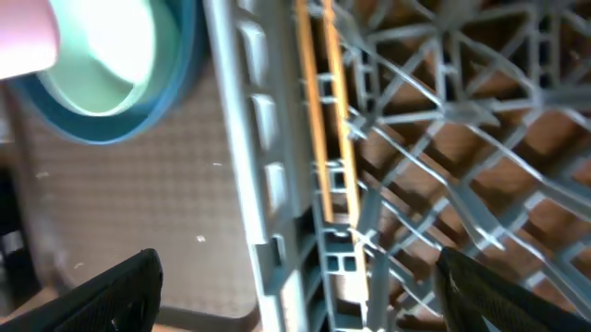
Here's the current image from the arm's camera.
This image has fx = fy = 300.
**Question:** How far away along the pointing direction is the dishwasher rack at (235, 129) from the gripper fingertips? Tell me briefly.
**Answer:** 0.069 metres from the fingertips.

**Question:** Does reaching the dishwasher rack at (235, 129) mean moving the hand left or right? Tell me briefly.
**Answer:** Left, as far as I can tell.

